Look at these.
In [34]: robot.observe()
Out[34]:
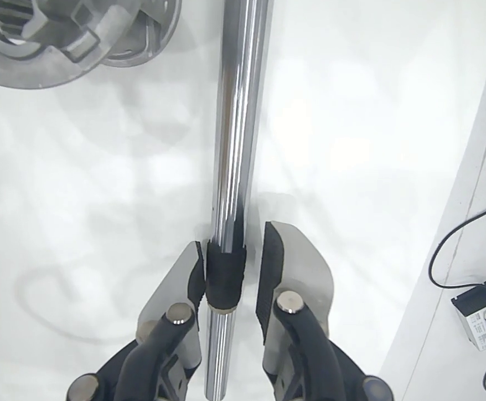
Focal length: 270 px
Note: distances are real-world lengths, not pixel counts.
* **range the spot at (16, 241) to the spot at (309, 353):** 0.169 metres
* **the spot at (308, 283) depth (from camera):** 0.091 metres
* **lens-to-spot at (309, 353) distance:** 0.068 metres
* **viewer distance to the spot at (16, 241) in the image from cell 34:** 0.147 metres
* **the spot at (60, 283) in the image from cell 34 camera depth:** 0.157 metres
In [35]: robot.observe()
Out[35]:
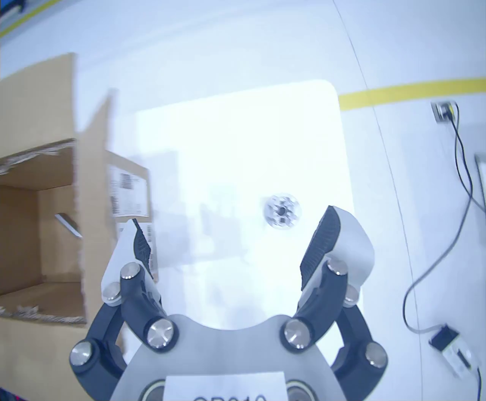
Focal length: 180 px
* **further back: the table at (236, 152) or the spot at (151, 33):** the spot at (151, 33)
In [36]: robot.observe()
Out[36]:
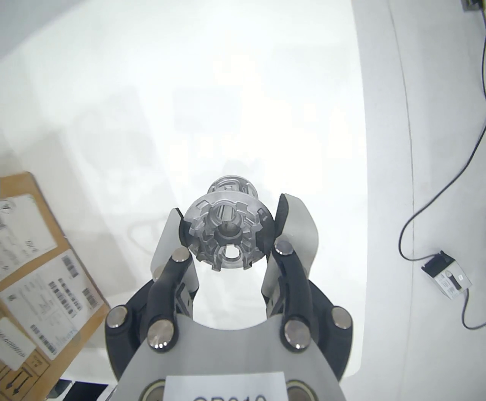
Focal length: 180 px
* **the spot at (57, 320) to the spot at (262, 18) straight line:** 0.396 metres
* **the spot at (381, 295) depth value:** 0.819 metres
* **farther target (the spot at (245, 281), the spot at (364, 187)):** the spot at (245, 281)
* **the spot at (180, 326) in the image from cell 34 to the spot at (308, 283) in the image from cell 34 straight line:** 0.045 metres
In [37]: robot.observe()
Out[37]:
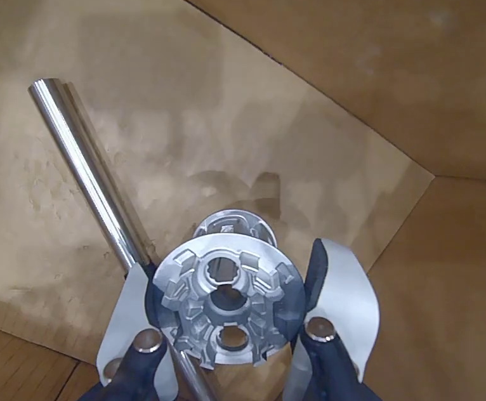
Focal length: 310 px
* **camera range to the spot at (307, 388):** 0.081 metres
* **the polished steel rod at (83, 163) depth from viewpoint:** 0.164 metres
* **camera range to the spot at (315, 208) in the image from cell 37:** 0.201 metres
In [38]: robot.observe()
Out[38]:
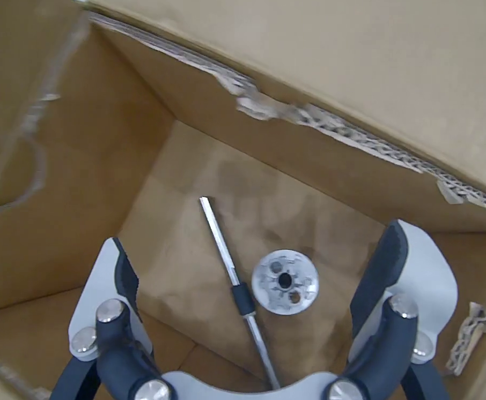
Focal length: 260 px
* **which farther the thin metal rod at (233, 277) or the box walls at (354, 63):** the thin metal rod
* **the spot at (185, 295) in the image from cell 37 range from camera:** 0.113 metres
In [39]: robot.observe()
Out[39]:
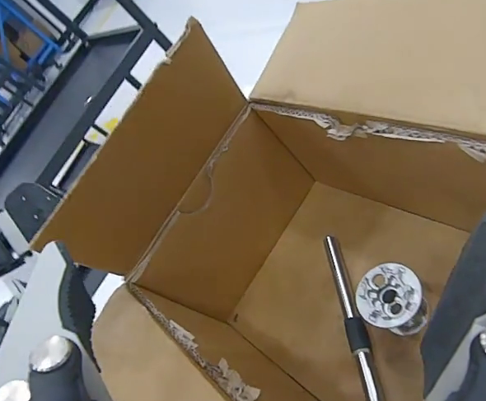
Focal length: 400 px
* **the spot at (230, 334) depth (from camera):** 0.452 metres
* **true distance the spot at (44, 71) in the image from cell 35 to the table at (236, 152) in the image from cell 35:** 0.313 metres
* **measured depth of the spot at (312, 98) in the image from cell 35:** 0.351 metres
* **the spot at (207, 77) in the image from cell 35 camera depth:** 1.042 metres
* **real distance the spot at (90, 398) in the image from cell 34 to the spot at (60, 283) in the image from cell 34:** 0.121 metres
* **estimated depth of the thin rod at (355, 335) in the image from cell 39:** 0.375 metres
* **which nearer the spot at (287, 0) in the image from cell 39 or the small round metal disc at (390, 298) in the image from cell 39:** the small round metal disc at (390, 298) in the image from cell 39
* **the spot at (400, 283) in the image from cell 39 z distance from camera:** 0.365 metres
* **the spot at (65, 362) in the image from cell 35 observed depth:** 0.213 metres
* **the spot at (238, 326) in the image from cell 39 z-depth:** 0.492 metres
